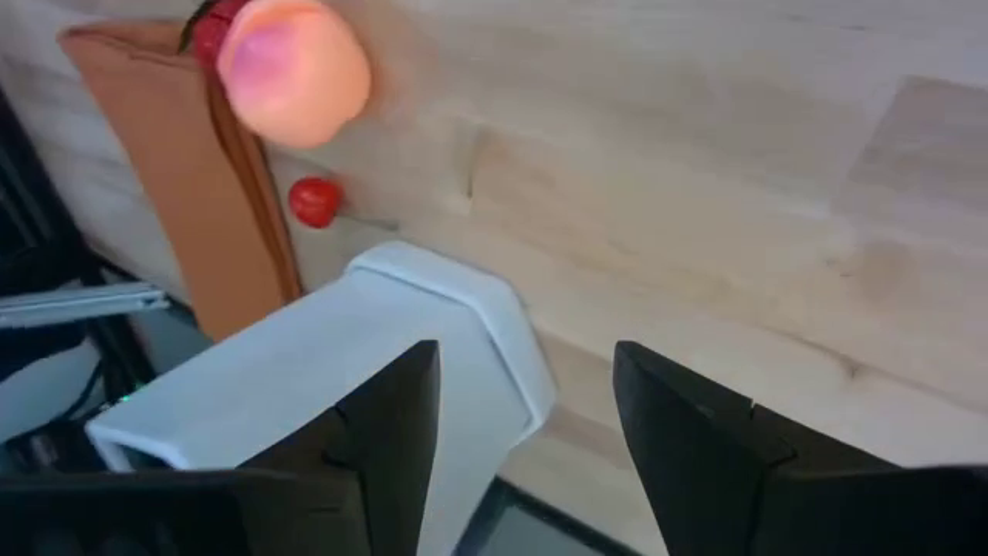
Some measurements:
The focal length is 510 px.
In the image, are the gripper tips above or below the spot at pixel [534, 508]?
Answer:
Above.
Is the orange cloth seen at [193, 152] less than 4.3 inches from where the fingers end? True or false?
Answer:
False.
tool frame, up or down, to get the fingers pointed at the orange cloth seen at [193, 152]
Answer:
Up.
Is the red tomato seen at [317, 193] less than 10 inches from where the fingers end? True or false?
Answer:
True.
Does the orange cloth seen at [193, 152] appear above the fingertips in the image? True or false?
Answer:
True.
